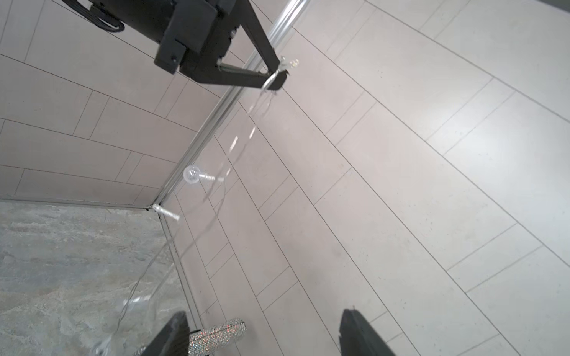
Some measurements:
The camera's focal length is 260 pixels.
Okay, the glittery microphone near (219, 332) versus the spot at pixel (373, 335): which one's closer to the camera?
The spot at pixel (373, 335)
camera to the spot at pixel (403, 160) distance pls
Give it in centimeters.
49.8 centimeters
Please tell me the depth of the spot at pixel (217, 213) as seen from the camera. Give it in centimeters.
75.9 centimeters
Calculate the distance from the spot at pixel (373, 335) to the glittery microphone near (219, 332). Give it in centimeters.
46.1 centimeters
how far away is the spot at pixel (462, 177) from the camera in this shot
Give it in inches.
17.6 inches
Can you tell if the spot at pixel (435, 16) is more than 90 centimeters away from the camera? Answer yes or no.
No
